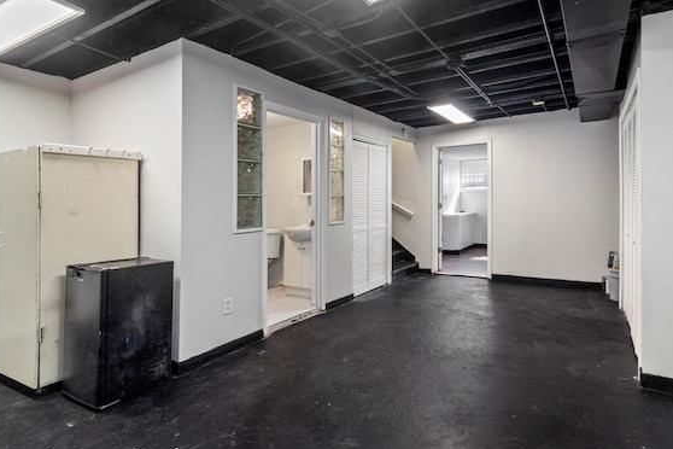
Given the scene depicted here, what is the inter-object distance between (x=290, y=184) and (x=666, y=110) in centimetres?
442

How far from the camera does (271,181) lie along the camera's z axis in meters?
5.90

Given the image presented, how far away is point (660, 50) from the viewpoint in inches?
93.2

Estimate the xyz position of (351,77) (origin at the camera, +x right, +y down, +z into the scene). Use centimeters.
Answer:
(16, -152, 385)

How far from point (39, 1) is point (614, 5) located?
3357mm

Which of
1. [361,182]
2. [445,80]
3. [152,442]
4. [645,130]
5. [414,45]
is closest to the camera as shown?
[152,442]

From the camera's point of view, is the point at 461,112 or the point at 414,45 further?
the point at 461,112

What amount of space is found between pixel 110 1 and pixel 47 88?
6.27ft

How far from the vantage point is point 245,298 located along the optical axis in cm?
342

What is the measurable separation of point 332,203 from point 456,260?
451 cm

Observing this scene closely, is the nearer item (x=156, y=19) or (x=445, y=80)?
(x=156, y=19)

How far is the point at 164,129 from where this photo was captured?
9.81 feet

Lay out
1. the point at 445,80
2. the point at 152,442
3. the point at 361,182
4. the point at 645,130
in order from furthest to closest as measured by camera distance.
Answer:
1. the point at 361,182
2. the point at 445,80
3. the point at 645,130
4. the point at 152,442

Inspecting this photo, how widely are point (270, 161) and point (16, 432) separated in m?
4.33

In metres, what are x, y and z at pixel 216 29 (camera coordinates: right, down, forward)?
(-0.88, -1.44, 2.79)

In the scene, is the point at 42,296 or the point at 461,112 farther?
the point at 461,112

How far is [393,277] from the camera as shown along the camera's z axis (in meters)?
6.03

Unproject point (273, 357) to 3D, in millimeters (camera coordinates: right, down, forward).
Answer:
(-519, 1104, 3144)

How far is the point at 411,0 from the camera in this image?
2.38m

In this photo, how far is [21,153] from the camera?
2.65m

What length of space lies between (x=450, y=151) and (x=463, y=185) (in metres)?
2.37

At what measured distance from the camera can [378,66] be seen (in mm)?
3570

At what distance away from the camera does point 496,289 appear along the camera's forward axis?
17.6 feet
